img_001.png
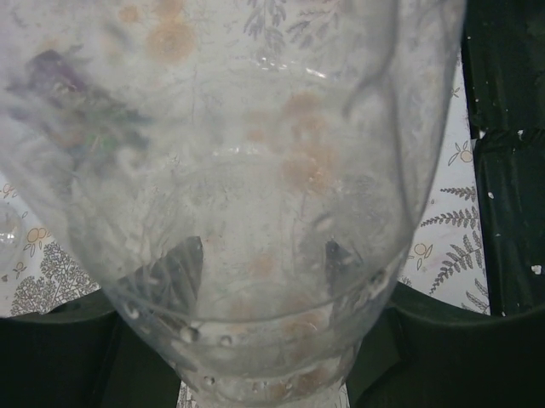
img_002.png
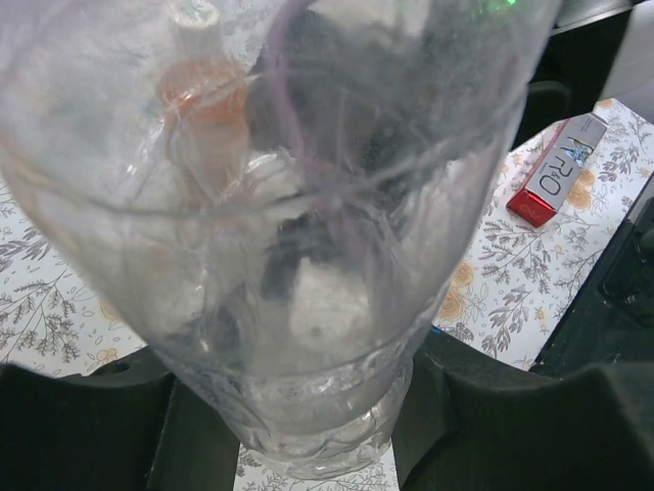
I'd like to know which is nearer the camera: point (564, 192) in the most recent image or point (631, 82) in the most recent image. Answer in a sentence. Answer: Between point (631, 82) in the most recent image and point (564, 192) in the most recent image, the nearer to the camera turns out to be point (631, 82) in the most recent image.
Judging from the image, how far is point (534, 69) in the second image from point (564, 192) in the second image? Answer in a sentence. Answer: The actual distance between point (534, 69) in the second image and point (564, 192) in the second image is close to 367 mm.
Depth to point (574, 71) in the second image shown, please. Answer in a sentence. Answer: The distance from the camera to point (574, 71) in the second image shown comes out to 168 mm.
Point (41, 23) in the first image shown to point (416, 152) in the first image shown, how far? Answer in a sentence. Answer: A straight line from point (41, 23) in the first image shown to point (416, 152) in the first image shown would be 364 mm long.
